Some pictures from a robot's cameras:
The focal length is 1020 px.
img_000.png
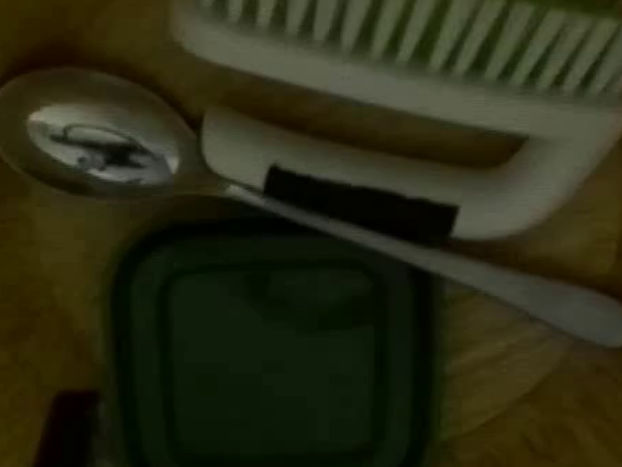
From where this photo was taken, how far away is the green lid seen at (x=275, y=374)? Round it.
roughly 28 cm
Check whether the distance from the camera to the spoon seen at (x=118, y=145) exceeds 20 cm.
yes
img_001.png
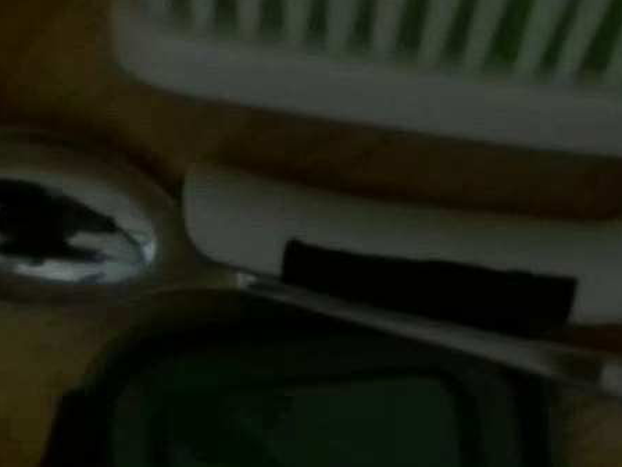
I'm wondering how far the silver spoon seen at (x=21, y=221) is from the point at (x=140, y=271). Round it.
roughly 2 cm
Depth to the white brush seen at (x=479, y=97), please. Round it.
roughly 15 cm
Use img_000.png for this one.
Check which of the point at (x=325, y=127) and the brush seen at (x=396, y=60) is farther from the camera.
the point at (x=325, y=127)
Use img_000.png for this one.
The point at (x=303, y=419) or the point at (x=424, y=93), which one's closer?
the point at (x=424, y=93)
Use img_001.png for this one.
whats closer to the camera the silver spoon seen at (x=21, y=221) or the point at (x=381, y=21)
the point at (x=381, y=21)
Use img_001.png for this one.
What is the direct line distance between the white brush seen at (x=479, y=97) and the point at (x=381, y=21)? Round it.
roughly 2 cm
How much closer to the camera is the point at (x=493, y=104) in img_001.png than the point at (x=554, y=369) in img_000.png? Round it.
14 cm
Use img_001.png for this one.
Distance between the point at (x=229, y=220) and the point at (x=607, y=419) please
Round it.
roughly 8 cm
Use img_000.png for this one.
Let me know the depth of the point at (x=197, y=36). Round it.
roughly 23 cm
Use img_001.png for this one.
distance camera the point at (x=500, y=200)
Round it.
roughly 19 cm
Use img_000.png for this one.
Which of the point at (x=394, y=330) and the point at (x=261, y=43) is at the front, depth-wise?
the point at (x=261, y=43)
